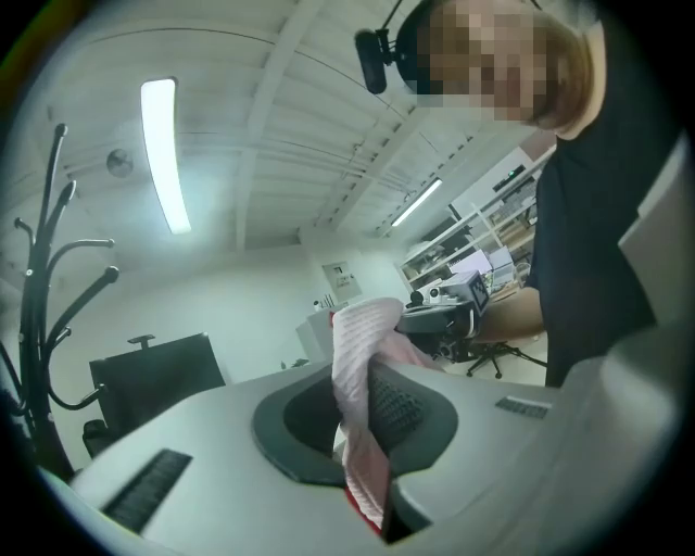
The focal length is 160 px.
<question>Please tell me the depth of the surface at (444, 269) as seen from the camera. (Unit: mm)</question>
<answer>3112 mm</answer>
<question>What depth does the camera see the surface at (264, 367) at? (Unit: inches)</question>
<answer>60.6 in</answer>
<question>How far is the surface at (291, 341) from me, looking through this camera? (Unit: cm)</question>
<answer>183.1 cm</answer>
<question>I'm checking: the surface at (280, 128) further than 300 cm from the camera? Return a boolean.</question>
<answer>false</answer>
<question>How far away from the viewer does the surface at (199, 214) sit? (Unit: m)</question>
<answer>1.334 m</answer>
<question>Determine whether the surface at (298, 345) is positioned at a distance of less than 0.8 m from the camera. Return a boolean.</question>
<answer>false</answer>
